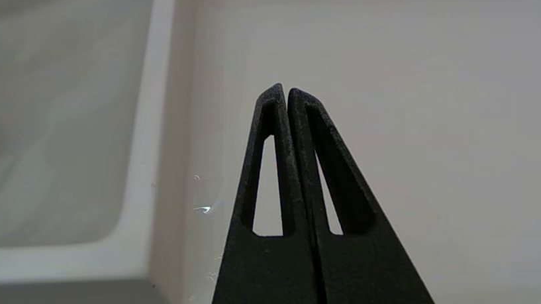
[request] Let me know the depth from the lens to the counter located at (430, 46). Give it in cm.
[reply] 32.8
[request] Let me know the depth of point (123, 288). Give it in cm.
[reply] 19.3
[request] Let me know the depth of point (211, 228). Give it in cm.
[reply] 26.0
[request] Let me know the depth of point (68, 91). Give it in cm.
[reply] 34.8
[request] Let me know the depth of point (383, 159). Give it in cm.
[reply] 28.2
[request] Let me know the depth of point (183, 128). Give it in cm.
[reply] 27.4
